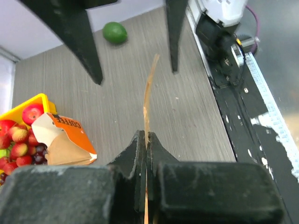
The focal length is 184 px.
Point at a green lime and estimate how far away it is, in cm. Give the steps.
Pixel: (114, 32)
Endpoints: (106, 24), (124, 42)
Apparent size = √((124 − 106)² + (42 − 24)²) = 25 px
Physical size ≈ 8.2 cm
Depth = focal length × physical size ÷ apparent size = 184 × 8.2 ÷ 25 = 60.4 cm
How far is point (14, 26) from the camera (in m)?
0.65
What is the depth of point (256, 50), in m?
0.50
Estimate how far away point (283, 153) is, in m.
0.41
